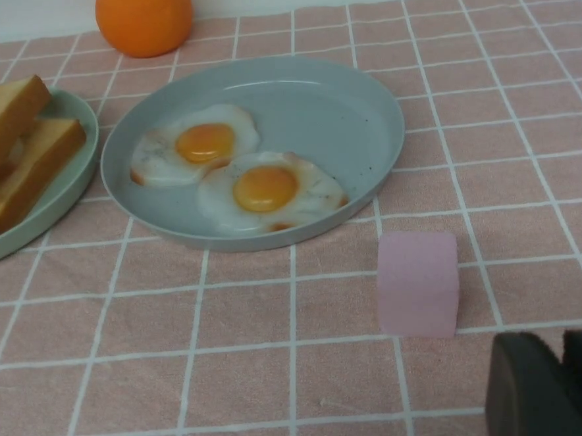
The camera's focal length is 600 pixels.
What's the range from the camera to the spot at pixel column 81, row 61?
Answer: The camera is 20.4 inches from the spot at pixel column 81, row 61.
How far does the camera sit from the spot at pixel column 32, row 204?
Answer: It's roughly 14.7 inches from the lens.
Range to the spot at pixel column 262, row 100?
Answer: Somewhere near 16.9 inches.
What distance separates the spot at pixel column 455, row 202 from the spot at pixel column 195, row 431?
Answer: approx 7.2 inches
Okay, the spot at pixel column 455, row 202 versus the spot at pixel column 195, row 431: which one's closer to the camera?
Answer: The spot at pixel column 195, row 431 is closer.
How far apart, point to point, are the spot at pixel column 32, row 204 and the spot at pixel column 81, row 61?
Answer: Looks like 7.5 inches.
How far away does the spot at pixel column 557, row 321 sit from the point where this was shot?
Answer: It's 10.4 inches away.
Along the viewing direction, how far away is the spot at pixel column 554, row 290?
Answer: 10.9 inches or so.
